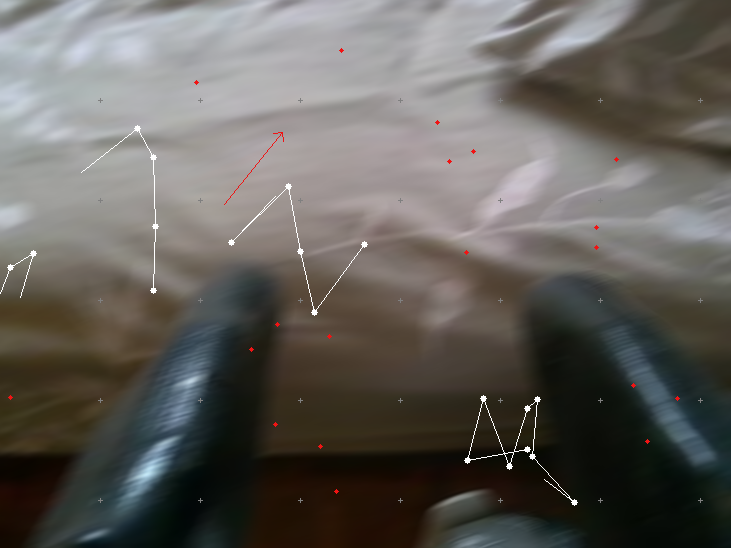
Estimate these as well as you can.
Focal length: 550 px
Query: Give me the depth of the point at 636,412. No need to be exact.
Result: 6 cm
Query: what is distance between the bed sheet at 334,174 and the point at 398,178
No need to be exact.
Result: 4 cm
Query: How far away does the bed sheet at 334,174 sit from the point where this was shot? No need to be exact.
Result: 33 cm
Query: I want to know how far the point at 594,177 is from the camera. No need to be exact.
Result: 31 cm
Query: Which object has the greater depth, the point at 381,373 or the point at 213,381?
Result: the point at 381,373
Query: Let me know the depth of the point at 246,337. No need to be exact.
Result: 7 cm
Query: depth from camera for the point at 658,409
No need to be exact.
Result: 6 cm
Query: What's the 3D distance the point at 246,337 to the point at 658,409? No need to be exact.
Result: 5 cm
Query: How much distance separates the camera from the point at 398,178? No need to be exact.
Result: 33 cm
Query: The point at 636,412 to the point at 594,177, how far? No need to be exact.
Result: 28 cm
